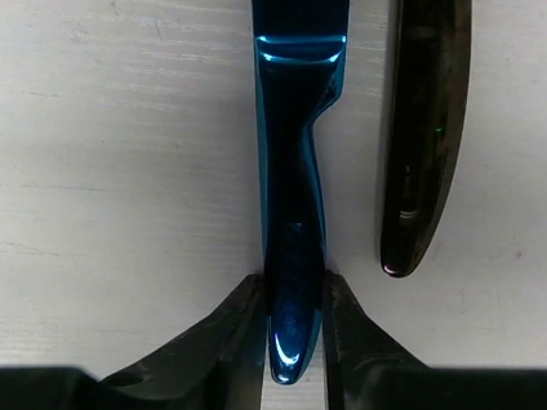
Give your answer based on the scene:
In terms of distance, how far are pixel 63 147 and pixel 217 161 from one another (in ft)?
0.12

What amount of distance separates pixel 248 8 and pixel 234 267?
0.231ft

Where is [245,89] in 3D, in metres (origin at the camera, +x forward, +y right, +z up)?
(0.115, -0.006, 0.026)

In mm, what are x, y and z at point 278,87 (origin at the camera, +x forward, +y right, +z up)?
(109, 1, 25)

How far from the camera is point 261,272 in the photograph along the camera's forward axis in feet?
0.48

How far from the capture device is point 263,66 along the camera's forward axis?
107 mm

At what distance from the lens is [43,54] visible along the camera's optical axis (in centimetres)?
11.3

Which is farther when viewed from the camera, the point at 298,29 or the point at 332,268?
the point at 332,268

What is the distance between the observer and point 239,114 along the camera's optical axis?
11.9cm

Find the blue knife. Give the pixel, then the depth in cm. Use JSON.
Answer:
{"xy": [297, 146], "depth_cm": 11.8}

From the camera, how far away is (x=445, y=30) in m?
0.10

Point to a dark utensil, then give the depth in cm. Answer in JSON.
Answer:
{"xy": [426, 107], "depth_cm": 11.1}

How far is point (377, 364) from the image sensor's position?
7.8 cm

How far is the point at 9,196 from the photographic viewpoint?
0.441 ft

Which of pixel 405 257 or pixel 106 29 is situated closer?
pixel 106 29

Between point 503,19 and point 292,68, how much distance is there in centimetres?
4.6

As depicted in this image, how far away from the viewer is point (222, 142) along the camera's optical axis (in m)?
0.12

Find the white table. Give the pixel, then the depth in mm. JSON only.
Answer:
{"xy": [65, 107], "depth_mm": 120}

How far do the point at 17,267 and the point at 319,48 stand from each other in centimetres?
10.6

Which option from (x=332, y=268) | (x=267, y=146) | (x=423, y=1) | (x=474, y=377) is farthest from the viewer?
(x=332, y=268)
